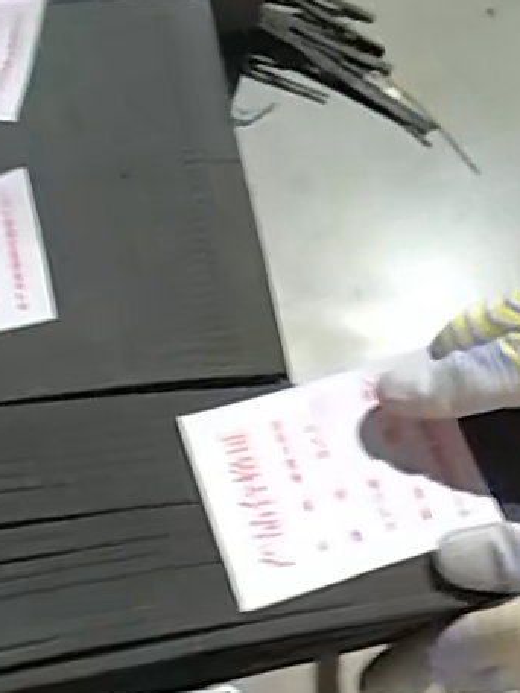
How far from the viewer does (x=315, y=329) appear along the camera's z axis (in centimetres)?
149.9

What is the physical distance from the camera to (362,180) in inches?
64.32

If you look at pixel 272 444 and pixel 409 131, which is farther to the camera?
pixel 409 131

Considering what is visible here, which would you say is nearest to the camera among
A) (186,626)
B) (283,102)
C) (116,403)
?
(186,626)

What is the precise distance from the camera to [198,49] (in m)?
0.441

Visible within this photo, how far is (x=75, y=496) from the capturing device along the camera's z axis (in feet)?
1.087

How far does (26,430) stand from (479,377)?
0.172 meters

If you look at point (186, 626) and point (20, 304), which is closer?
point (186, 626)

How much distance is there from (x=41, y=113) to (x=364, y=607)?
264mm

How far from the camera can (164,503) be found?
33.5 cm

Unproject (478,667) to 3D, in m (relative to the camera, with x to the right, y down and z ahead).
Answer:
(0.079, 0.117, 0.333)

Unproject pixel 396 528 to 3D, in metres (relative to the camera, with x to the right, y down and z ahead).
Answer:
(0.050, 0.068, 0.340)

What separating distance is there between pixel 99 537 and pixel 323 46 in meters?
1.610

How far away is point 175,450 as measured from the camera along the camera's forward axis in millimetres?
343

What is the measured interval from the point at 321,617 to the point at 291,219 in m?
1.274

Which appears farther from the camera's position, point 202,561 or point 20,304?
point 20,304

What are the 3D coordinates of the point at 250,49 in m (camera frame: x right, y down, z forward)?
(-0.021, -0.579, 1.715)

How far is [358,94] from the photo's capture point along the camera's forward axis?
1.745 m

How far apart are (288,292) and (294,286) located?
0.055 feet

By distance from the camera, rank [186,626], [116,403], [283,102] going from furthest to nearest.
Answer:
[283,102] → [116,403] → [186,626]

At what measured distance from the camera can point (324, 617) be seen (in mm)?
320

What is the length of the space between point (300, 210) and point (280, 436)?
4.093 ft

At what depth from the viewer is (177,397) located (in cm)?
35.2
